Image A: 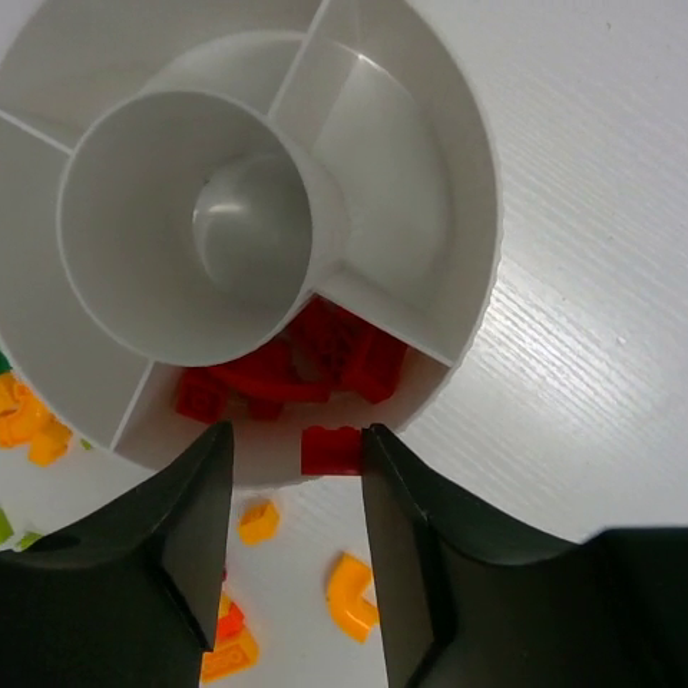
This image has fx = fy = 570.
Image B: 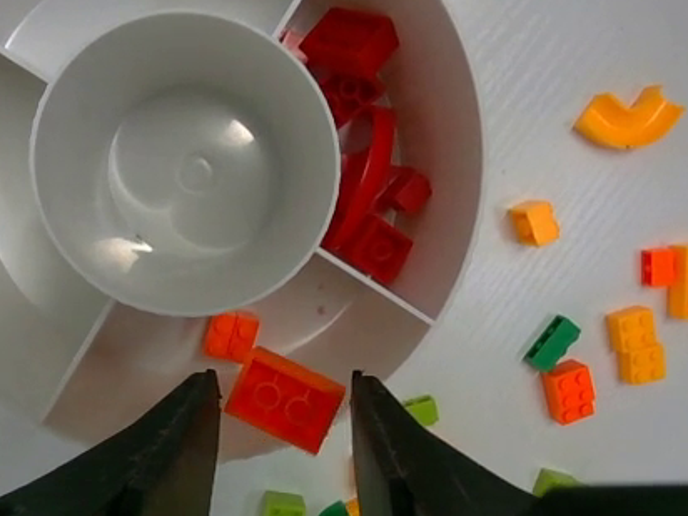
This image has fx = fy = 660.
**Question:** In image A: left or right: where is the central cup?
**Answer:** left

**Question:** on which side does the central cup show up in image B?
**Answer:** left

